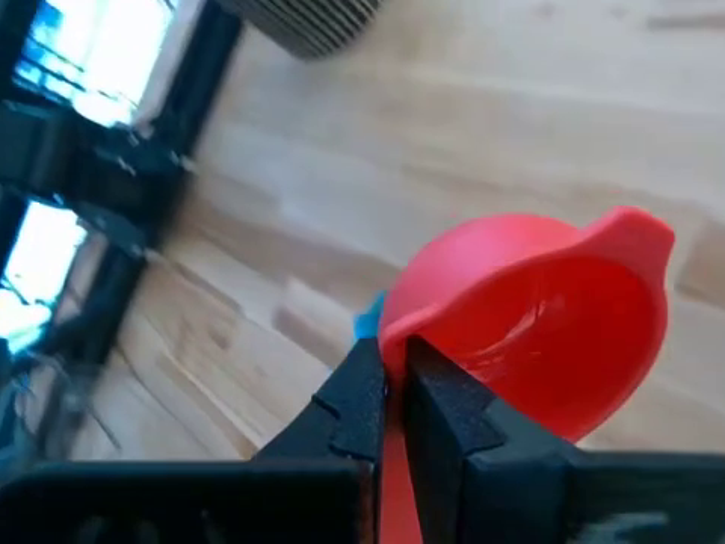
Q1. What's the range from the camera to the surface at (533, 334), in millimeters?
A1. It's roughly 135 mm from the lens.

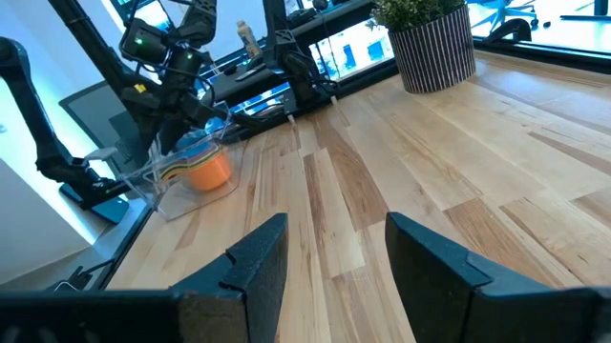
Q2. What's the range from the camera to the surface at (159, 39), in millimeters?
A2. It's roughly 552 mm from the lens.

